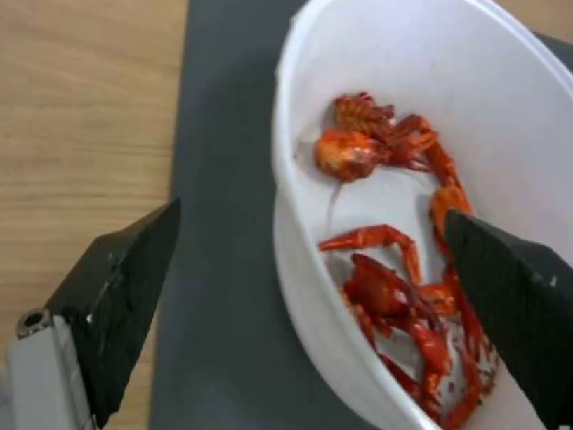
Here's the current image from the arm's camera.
**Looking from the camera, how much further away is pixel (471, 163) than pixel (392, 305) (centimeters)? Answer in JSON.**
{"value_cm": 6.0}

**Looking from the camera, how much further away is the bowl at (495, 106) than the shells at (383, 288) (centimeters)? Answer in JSON.**
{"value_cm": 4.5}

**I need to know which is nearer the camera, pixel (271, 11) or pixel (186, 183). Answer in JSON.**
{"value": "pixel (186, 183)"}

**Which is nearest the camera out of pixel (66, 185) and pixel (406, 411)? Answer in JSON.**
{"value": "pixel (406, 411)"}

**How far does pixel (185, 388) lie from the point of view of this shot (centimeters)? Answer in JSON.**
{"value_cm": 20.2}

**how far is the bowl at (495, 106) from the shells at (383, 288) in real life
(Unit: centimeters) Answer in JSON.**
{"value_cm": 13.8}

